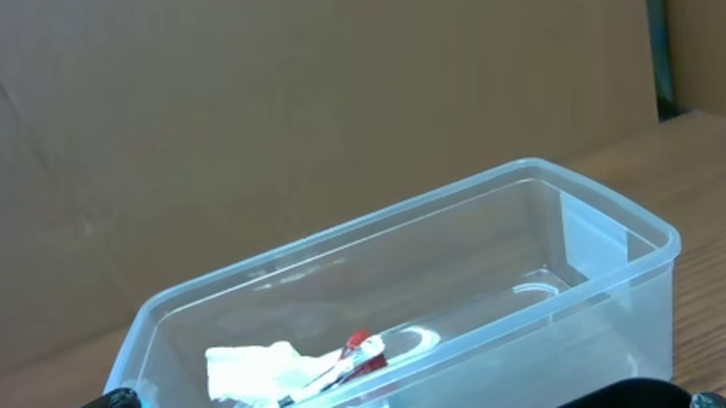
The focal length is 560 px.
From where the picture was taken, the point at (223,135) is about 586 mm away.
The camera is separated from the point at (483,118) by 634 mm.
The real-world distance between the point at (500,63) and the point at (294,44) is approximately 226 mm.
The point at (294,44) sits 571 mm from the camera.
Of the point at (187,251) and the point at (496,280), the one with the larger depth is the point at (187,251).
The depth of the point at (500,63) is 618 mm.
distance from the point at (223,135) to the point at (187,251) is roughly 133 mm
